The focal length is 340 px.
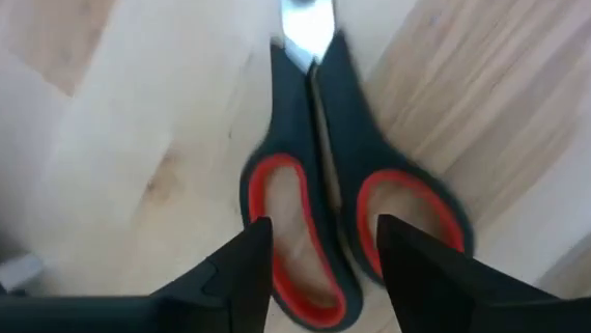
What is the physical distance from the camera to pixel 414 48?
109 millimetres

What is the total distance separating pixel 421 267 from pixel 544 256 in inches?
2.77

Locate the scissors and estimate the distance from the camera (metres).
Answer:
(315, 190), 0.119 metres

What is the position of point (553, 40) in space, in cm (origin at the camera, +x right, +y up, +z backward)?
(7.8, 3.8, -10.2)

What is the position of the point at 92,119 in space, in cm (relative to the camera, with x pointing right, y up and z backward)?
(-8.2, 1.9, -13.5)

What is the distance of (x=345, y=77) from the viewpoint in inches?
4.44

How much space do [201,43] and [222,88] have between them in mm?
18

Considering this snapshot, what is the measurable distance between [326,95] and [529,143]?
0.068 m

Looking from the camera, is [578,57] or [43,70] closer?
[578,57]

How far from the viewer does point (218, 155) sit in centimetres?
12.9

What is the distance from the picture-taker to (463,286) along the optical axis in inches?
2.43

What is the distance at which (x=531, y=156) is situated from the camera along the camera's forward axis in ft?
0.359

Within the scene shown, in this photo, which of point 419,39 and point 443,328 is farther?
point 419,39

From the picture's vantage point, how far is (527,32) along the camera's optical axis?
10.3 cm

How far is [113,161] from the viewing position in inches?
5.39

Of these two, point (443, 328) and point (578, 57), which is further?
point (578, 57)

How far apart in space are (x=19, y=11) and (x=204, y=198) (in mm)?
103

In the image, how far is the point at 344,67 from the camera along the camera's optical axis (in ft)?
0.369
